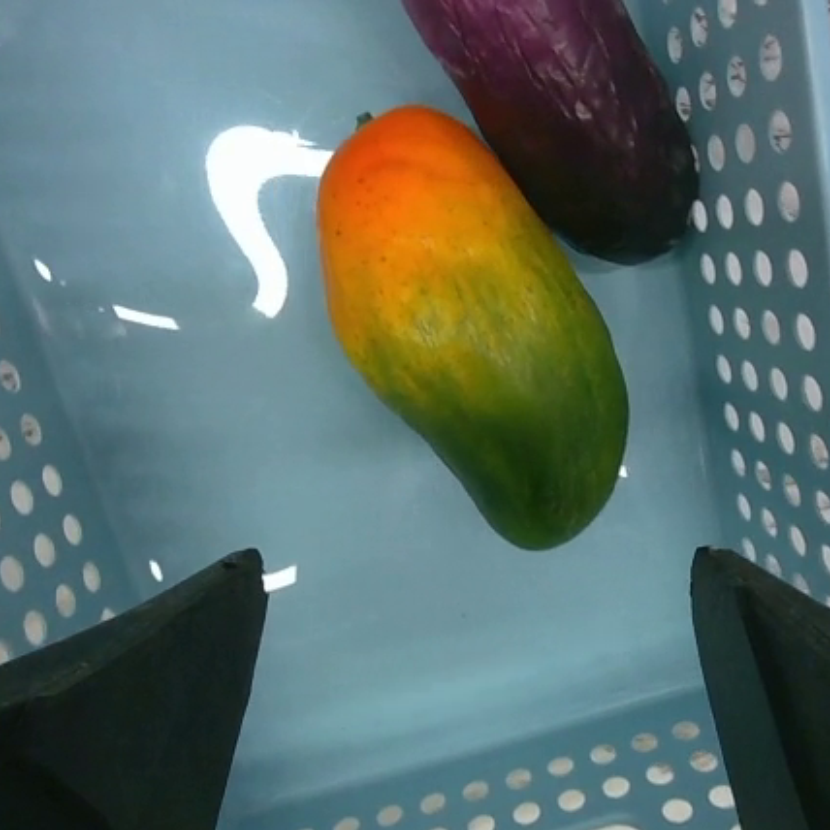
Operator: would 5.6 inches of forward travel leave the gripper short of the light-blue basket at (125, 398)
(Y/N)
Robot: N
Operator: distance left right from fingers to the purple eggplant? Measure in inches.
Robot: right 0.7
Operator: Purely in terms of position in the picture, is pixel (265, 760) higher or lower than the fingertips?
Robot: lower
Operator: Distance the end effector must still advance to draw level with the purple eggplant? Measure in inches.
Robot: 3.7
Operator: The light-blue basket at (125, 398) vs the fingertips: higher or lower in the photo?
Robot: higher
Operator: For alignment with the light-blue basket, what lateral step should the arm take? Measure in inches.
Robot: left 4.3
